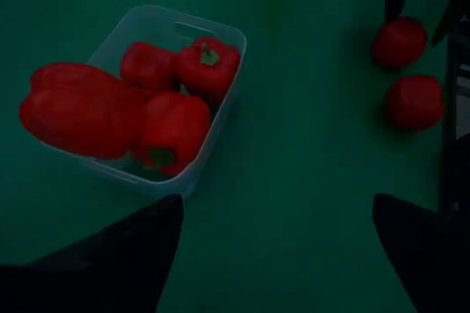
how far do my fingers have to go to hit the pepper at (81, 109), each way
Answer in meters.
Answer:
left 0.145 meters / up 0.018 meters / forward 0.118 meters
